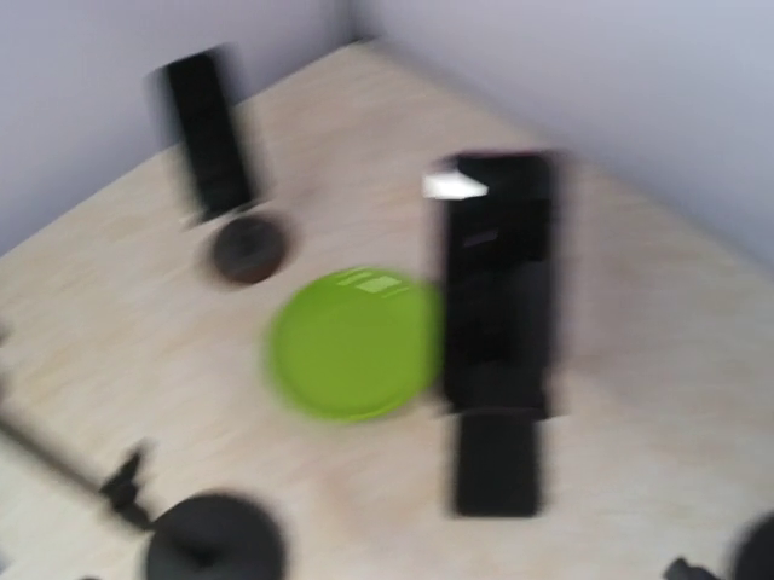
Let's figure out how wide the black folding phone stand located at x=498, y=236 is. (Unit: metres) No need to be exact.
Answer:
0.06 metres or so.
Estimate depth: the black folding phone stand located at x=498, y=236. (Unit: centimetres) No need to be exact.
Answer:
33 centimetres, roughly.
